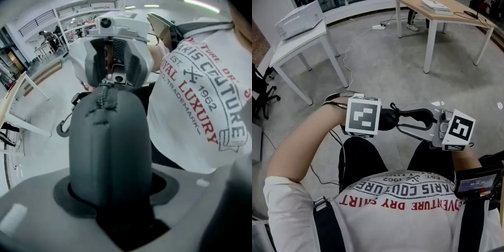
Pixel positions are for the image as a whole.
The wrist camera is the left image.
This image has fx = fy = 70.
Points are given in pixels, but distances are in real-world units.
[request] If I drew a straight line from pixel (163, 132) to pixel (80, 87), how long would it be? Round it. Write numbers in words.
[reply] Fifty-four inches
[request] Tell me if pixel (164, 138) is farther away than pixel (80, 87). Reply YES or NO.
[reply] NO
[request] How far apart, point to point, are pixel (164, 138) and pixel (164, 80)? Round it. Write numbers in words.
[reply] Eight inches
[request] Is pixel (163, 132) less than 20 inches from the camera? Reply YES or NO.
[reply] YES
